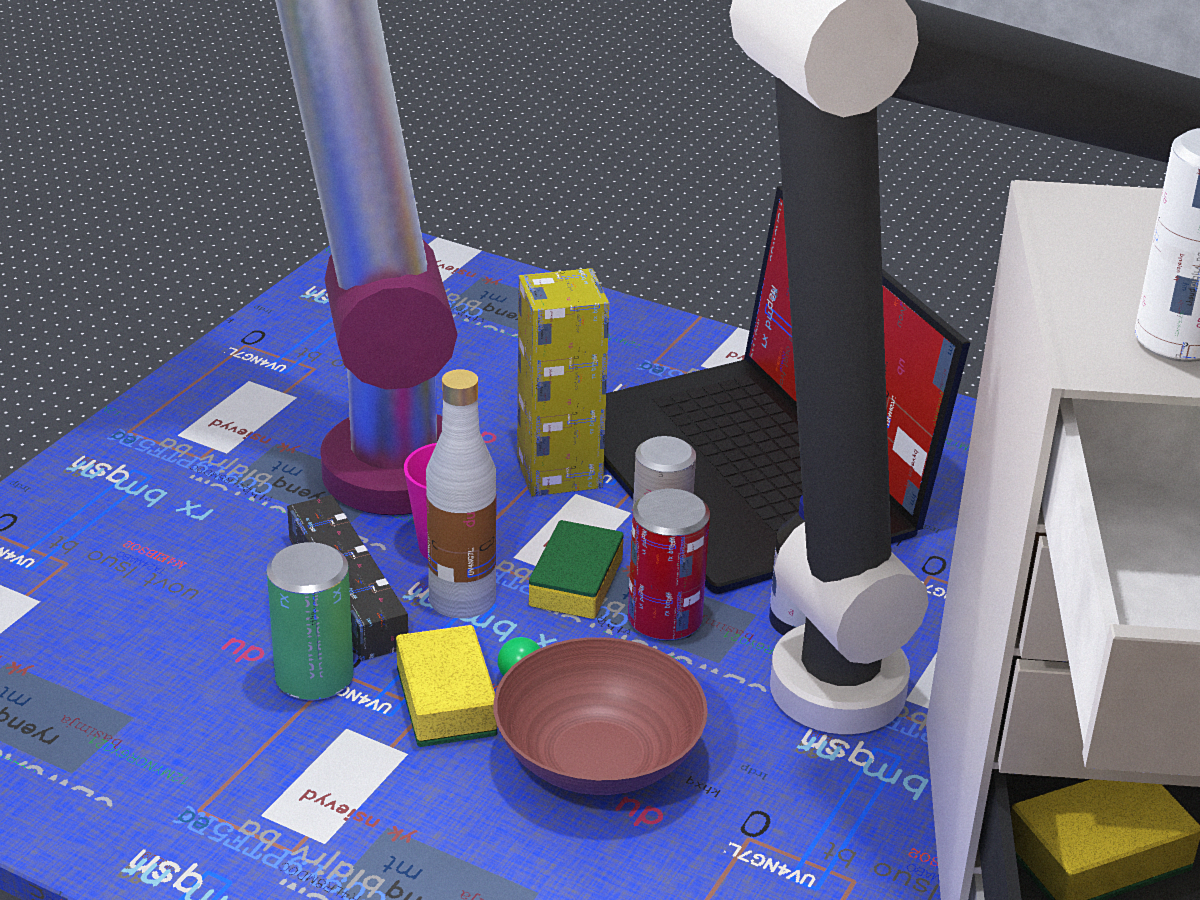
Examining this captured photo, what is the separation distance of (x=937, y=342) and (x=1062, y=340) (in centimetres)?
59.7

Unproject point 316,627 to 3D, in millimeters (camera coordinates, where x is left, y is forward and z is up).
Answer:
(230, 1688, -144)

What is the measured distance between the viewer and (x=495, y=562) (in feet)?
6.00

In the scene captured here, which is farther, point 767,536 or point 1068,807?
point 767,536

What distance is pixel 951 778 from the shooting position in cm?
155.7

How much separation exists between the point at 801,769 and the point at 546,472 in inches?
16.95

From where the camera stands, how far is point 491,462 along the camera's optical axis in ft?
5.81

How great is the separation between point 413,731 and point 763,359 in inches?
24.87

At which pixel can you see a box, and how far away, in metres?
(366, 577), 1.812 metres

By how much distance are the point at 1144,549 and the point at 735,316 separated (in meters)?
2.46

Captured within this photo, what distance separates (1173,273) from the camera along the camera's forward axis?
1227mm

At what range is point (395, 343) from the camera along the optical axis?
1.86m

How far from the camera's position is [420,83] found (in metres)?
4.47

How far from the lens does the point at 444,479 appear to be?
175.4cm

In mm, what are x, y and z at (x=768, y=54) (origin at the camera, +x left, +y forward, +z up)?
(-112, 1377, 262)

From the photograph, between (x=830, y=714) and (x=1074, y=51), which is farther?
(x=830, y=714)

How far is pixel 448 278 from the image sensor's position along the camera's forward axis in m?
2.32

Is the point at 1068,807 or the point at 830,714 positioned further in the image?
the point at 830,714
